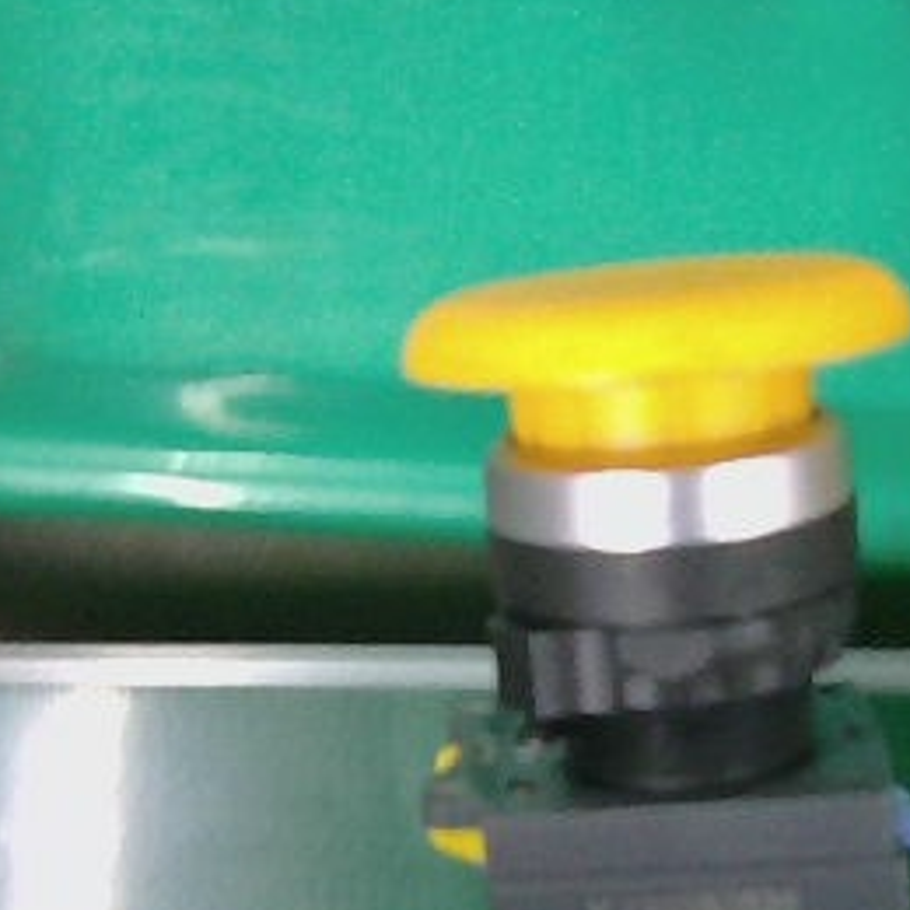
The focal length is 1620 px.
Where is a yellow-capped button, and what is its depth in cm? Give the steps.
Location: (670, 362)
Endpoints: (415, 379), (886, 347)
Size in pixels = √((886 − 415)² + (379 − 347)²) = 472 px
Actual size ≈ 3.9 cm
Depth = focal length × actual size ÷ size in pixels = 1620 × 3.9 ÷ 472 = 13.4 cm
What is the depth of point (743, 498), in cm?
12.5
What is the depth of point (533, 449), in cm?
13.0
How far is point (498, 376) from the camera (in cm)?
12.9
